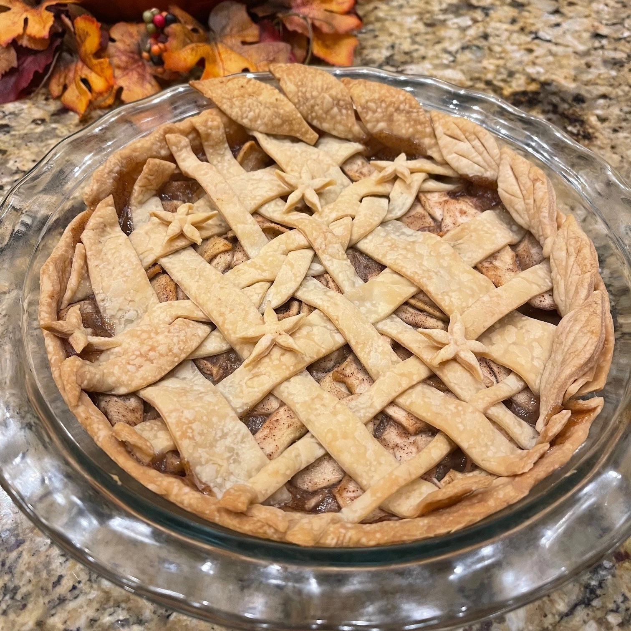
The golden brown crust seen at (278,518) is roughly 0.222 m across.
